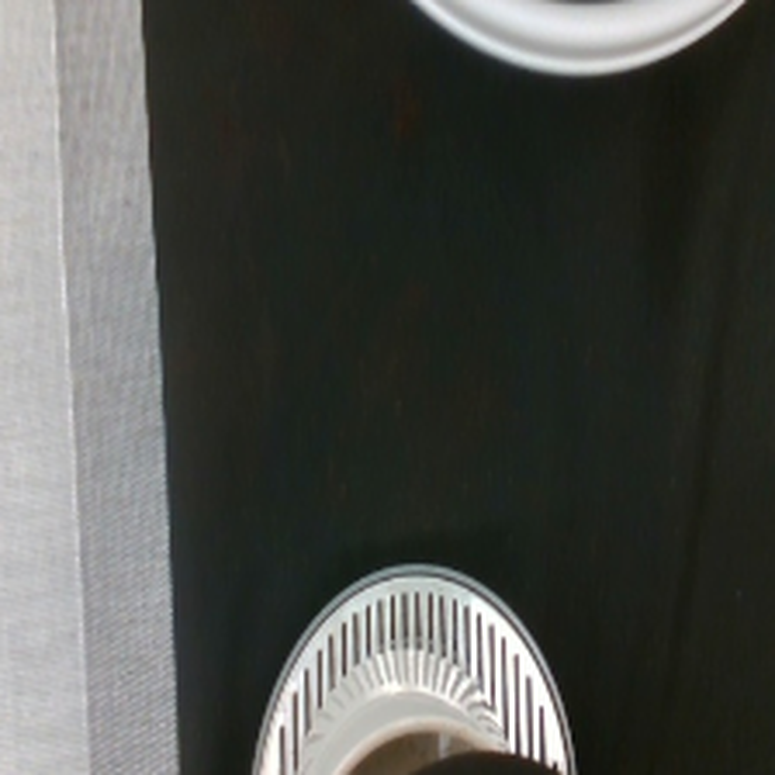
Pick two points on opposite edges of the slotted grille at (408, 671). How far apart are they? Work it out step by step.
Real span ≈ 12.2 cm
Edge pixels: (285, 671), (548, 671)
Span in the image = 548 − 285 = 263 px
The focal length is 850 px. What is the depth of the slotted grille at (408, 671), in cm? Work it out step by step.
Depth = focal length × real span / span in the image = 850 × 12.2 / 263 = 39.4 cm
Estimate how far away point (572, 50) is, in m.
0.414
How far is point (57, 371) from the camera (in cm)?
40.7
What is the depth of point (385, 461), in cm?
41.7
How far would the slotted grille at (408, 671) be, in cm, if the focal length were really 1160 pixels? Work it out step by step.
Depth = focal length × real span / span in the image = 1160 × 12.2 / 263 = 53.8 cm
